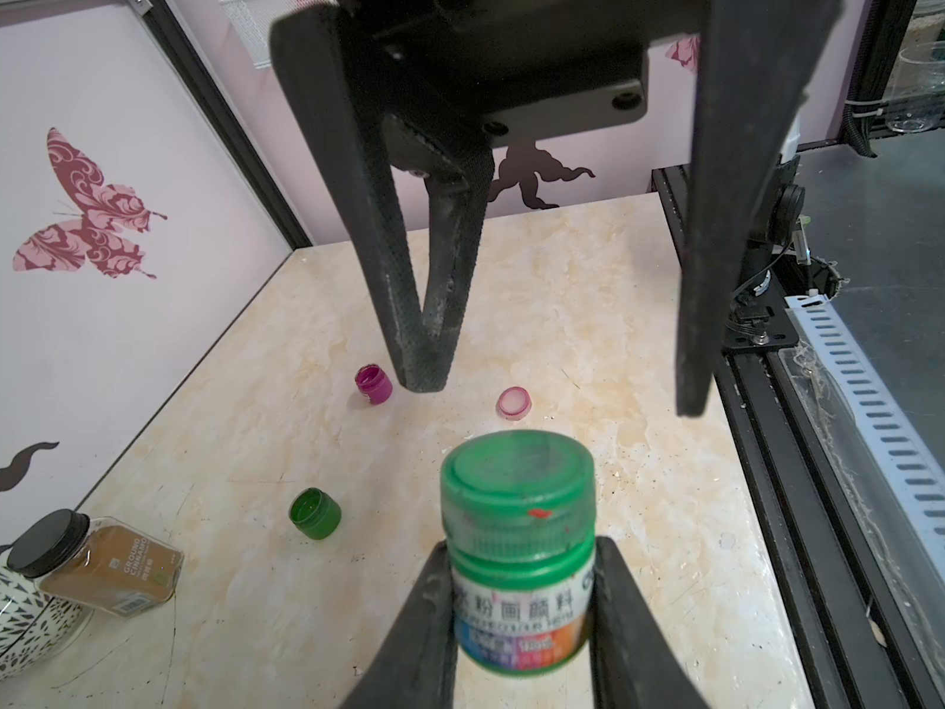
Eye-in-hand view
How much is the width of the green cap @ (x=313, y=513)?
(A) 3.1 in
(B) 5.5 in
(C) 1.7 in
C
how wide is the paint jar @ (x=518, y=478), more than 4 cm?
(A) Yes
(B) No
B
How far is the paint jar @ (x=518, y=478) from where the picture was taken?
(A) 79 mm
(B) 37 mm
A
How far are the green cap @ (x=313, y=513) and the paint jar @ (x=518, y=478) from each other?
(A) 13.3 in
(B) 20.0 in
A
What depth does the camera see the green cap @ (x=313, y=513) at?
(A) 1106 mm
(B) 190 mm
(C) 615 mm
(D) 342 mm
D
